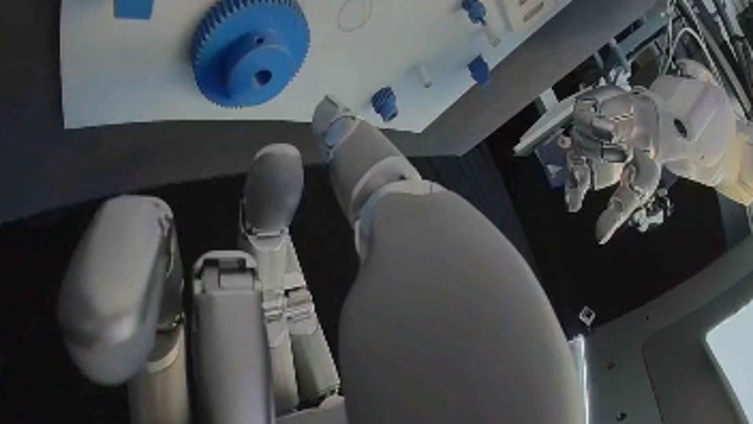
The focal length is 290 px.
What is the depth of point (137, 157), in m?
0.152
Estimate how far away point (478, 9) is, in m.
0.174
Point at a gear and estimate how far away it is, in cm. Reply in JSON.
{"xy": [255, 39], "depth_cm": 11.1}
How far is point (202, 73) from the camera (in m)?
0.116
